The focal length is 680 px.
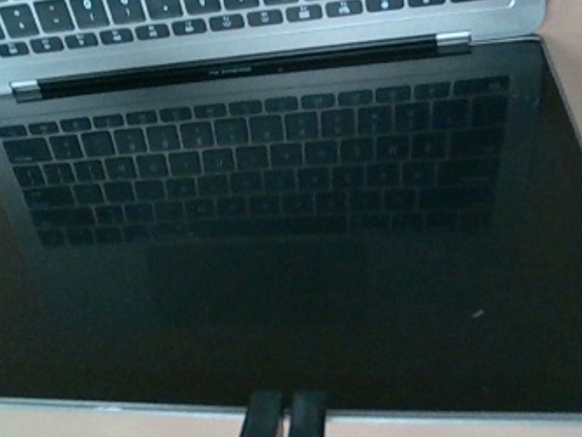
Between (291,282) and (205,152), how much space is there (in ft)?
0.300

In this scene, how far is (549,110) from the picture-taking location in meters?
0.250

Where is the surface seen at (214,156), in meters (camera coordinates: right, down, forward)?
(-0.030, -0.024, 0.267)

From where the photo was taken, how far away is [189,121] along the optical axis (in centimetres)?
29.5

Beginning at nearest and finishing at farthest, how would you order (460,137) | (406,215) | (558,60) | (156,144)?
(406,215)
(460,137)
(156,144)
(558,60)

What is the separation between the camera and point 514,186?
21.5cm

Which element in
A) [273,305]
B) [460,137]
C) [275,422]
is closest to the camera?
[275,422]

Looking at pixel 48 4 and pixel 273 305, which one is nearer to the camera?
pixel 273 305

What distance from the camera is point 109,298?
0.681 feet

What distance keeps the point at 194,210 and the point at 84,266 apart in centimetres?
4.1

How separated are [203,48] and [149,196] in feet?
0.351

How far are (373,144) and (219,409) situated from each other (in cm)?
12.4

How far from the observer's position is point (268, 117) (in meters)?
0.286

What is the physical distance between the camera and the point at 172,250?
22.2 cm

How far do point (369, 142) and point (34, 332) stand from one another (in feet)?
0.434

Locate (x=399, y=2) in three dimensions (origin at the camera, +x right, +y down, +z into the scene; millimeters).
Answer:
(49, -98, 300)

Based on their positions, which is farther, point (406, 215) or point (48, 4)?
point (48, 4)

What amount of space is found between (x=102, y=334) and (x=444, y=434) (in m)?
0.329

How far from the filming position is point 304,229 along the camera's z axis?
0.715ft

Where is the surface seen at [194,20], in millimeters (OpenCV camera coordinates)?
(-45, -94, 320)

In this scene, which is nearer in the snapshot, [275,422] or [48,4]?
[275,422]

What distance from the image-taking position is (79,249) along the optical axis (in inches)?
9.09

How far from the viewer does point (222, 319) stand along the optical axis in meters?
0.191
